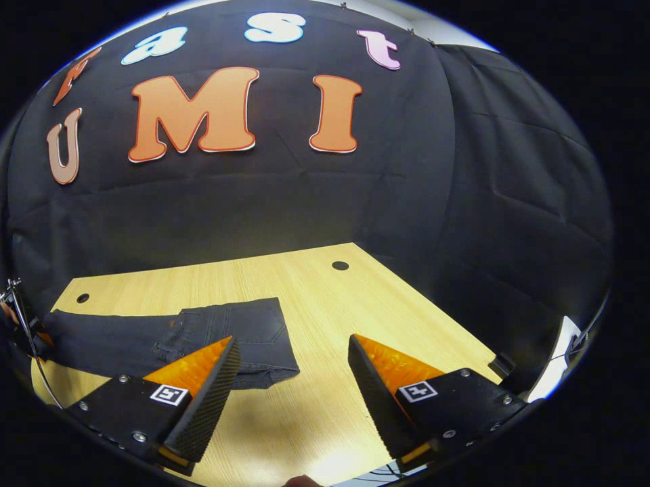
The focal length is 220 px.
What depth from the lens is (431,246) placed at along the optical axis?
95.3 cm

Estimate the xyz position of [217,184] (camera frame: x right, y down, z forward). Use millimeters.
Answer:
(-293, -193, 534)

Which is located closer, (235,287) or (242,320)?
(242,320)

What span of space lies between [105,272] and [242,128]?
740 mm

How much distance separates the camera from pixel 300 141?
565 mm

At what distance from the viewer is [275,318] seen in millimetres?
411

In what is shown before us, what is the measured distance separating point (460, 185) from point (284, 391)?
99.8 centimetres

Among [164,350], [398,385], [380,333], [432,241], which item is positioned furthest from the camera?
[432,241]

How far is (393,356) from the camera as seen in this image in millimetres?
109

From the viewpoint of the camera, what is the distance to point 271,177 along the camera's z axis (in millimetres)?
591

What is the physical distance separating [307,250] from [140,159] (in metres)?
0.668

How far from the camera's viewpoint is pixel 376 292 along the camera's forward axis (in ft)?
1.959

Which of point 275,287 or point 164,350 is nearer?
point 164,350

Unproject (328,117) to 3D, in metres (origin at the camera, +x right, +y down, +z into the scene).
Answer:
(0.030, -0.429, 0.554)

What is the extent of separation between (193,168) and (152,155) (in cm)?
13.8

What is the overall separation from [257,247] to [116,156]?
0.582 m

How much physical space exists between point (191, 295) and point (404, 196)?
859 mm

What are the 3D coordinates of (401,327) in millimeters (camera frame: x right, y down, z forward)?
(189, 222, 461)

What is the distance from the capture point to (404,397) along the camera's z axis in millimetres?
65

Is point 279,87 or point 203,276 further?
point 203,276

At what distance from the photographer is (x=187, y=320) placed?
0.369m

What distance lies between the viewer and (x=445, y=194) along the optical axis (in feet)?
2.782

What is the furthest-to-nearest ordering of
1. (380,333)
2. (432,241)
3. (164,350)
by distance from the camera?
1. (432,241)
2. (380,333)
3. (164,350)
